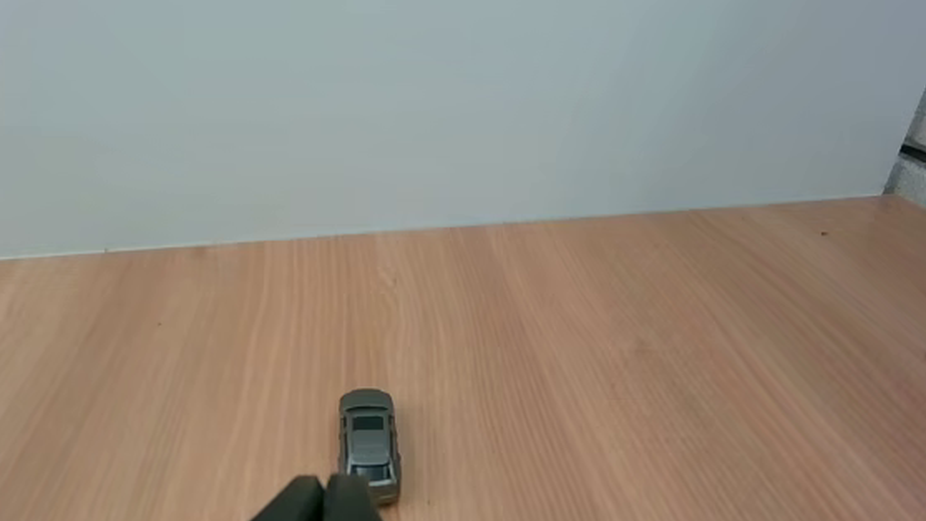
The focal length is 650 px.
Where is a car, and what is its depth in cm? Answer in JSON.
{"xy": [369, 453], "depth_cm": 27.1}
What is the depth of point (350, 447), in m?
0.275
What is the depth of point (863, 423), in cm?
30.5
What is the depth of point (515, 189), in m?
0.478
